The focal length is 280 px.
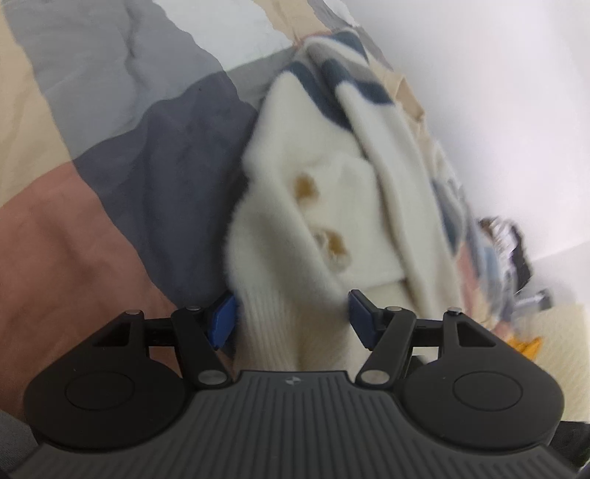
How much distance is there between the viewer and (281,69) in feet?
0.972

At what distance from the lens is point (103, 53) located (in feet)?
0.488

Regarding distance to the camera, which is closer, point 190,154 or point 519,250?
point 190,154

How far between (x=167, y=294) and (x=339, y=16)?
0.777 metres

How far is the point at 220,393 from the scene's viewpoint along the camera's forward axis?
54mm

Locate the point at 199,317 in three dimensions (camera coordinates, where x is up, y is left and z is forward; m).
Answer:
(-0.034, 0.038, 0.102)

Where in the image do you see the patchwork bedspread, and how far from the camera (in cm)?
(110, 154), 14.5 cm

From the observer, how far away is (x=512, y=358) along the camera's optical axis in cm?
5.4

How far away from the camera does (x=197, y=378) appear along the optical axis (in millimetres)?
59

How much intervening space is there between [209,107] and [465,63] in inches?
51.41

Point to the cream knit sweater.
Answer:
(313, 221)

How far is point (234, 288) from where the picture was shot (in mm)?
146

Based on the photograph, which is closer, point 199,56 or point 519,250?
point 199,56

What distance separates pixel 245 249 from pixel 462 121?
1.408 meters

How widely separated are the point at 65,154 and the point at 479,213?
176.3 centimetres

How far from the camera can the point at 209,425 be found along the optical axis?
0.044 m

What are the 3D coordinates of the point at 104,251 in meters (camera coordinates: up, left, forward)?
(-0.011, 0.107, 0.129)

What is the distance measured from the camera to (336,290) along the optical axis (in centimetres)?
14.6

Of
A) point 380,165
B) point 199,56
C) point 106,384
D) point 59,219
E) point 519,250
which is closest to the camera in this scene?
point 106,384
